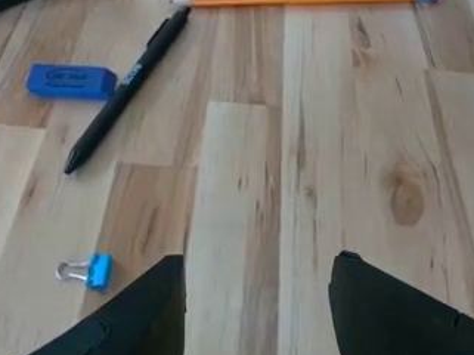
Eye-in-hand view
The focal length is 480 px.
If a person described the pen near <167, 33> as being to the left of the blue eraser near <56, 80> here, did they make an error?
Yes.

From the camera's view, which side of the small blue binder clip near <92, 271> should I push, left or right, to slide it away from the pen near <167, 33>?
Right.

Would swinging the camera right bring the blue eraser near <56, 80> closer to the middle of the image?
No.

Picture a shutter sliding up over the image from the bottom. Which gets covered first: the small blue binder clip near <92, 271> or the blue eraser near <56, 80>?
The small blue binder clip.

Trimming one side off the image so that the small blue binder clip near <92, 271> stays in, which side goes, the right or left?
Right.

